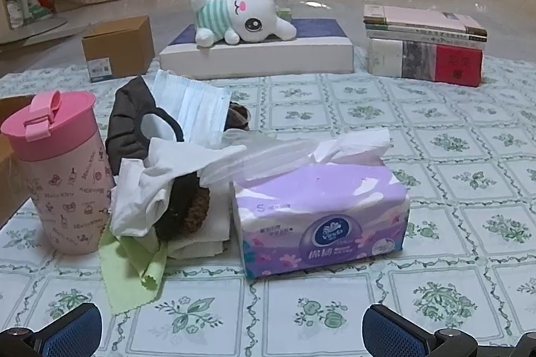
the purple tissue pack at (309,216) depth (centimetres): 29.1
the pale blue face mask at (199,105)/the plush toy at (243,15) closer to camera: pale blue face mask
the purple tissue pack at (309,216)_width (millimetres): 81
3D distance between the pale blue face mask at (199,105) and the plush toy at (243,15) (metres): 0.308
